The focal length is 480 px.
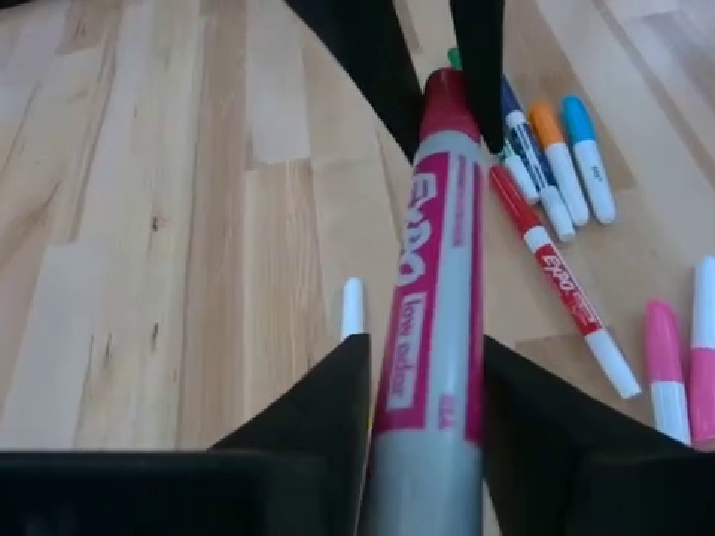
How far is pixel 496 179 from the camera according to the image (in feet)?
0.869

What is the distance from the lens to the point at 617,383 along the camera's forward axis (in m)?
0.199

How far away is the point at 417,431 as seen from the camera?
72 millimetres

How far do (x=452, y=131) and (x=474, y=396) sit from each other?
64mm

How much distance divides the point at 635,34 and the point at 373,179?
205 millimetres

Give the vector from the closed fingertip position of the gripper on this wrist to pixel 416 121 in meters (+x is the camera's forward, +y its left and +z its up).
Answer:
(0.014, -0.001, 0.057)

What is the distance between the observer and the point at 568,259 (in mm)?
239

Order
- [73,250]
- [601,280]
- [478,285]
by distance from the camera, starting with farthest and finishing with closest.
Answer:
1. [73,250]
2. [601,280]
3. [478,285]

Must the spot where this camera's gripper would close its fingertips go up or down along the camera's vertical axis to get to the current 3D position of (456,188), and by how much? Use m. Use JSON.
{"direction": "up", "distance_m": 0.037}

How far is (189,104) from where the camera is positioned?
36.0 centimetres

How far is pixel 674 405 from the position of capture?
18.6 centimetres

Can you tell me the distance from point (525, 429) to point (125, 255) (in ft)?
0.913

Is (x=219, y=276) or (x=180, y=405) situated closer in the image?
(x=180, y=405)

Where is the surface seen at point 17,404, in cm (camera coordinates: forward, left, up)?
(25.5, 17.7, -7.1)

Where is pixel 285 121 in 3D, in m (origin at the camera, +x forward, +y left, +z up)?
(0.331, 0.049, 0.100)

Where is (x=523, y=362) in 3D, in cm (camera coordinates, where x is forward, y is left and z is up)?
(8.7, -3.0, -1.7)

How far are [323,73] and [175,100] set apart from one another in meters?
0.114

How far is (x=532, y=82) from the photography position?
307 mm

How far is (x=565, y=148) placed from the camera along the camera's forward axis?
0.870 ft

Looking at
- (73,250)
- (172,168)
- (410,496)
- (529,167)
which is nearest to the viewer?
(410,496)

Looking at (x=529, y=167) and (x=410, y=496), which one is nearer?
(x=410, y=496)

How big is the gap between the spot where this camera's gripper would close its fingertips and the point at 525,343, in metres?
0.130

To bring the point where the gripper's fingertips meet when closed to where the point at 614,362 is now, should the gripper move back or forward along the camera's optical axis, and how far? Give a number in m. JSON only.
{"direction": "forward", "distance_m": 0.093}

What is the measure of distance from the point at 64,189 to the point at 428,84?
301 millimetres

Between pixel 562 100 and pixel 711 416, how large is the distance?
19.3 cm

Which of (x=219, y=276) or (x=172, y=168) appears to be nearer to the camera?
(x=219, y=276)

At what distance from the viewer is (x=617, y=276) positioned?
229mm
